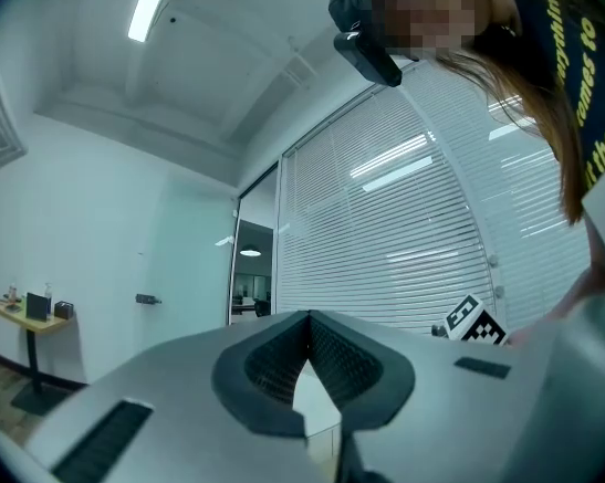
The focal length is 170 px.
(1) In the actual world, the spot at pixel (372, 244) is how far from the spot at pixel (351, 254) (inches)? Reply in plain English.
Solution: The spot at pixel (372, 244) and the spot at pixel (351, 254) are 4.4 inches apart.
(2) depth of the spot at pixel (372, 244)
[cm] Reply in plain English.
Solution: The estimated depth of the spot at pixel (372, 244) from the camera is 69.4 centimetres.
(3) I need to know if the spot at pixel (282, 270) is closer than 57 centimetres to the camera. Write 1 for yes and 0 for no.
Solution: 0
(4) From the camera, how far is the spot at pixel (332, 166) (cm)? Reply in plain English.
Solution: From the lens, the spot at pixel (332, 166) is about 98.0 centimetres away.
